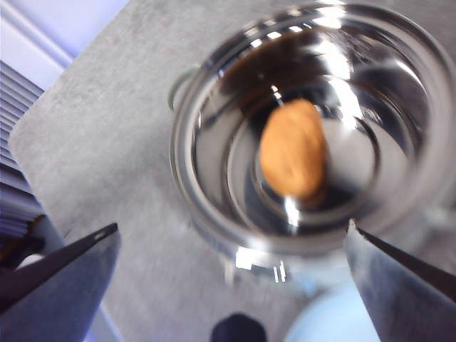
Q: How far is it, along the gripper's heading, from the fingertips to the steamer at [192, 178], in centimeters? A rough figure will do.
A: ~15 cm.
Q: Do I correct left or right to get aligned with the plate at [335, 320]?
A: Right.
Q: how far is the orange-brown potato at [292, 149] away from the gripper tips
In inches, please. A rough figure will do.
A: ~7 in.
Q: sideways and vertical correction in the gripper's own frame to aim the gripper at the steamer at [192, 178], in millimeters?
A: Left 37 mm / down 41 mm.
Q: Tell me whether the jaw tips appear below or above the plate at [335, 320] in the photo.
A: Above.
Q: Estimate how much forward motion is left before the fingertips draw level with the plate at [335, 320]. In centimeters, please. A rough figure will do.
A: ~12 cm.
